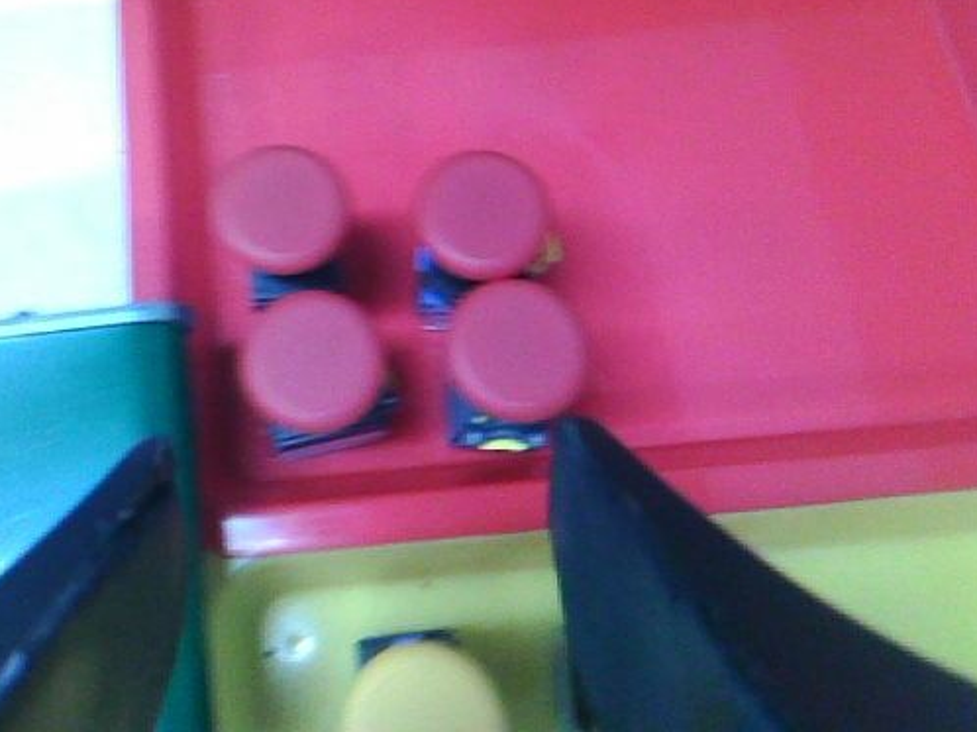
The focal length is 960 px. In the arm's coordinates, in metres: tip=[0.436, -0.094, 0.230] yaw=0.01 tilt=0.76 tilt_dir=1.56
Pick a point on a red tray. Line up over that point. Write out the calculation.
Red tray: pixel (713, 63)
Where the gripper would land: (371, 596)
Error right in the picture ≈ 0.135 m
Error up in the picture ≈ 0.187 m
Picture right, in the arm's axes = (cos(yaw), sin(yaw)) = (cos(0.01), sin(0.01)) = (1.000, 0.010)
Picture up, in the arm's axes = (-sin(yaw), cos(yaw)) = (-0.010, 1.000)
Move = error right × picture right + error up × picture up = 0.135 × (1.000, 0.010) + 0.187 × (-0.010, 1.000) = (0.133, 0.188) m
New position = tip + move = (0.436, -0.094) + (0.133, 0.188) = (0.569, 0.094) m
Length of the move = √(0.133² + 0.188²) = 0.230 m
Lined up before the move (within 0.02 m)? 0.230 ≥ 0.02, so no
